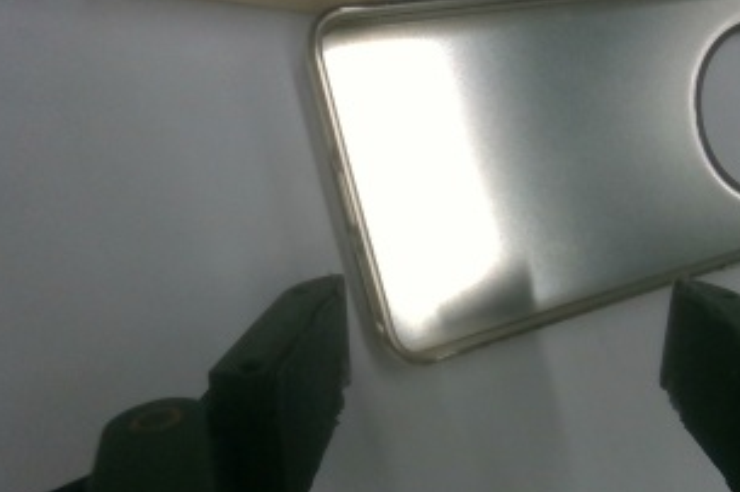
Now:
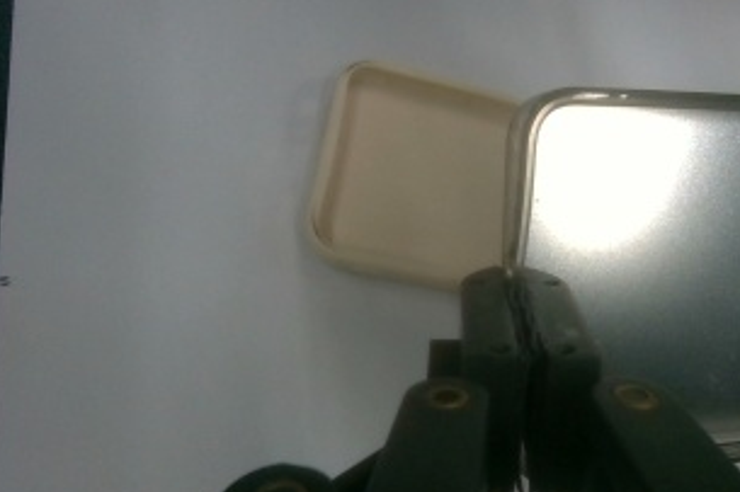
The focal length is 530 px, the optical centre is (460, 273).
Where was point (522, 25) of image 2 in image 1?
out of view
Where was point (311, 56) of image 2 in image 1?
out of view
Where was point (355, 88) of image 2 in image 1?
out of view
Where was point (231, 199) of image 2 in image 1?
out of view
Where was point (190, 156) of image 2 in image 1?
out of view
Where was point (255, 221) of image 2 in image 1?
out of view
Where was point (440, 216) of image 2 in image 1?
out of view
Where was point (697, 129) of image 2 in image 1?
out of view
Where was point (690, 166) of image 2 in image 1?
out of view
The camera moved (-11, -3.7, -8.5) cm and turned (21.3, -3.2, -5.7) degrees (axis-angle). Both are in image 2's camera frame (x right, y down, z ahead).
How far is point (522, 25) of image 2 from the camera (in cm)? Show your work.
Match in image 1: out of view, so can't triangulate
Depth ≈ 23.1 cm
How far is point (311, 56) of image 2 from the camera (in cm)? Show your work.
Match in image 1: out of view, so can't triangulate
Depth ≈ 19.6 cm
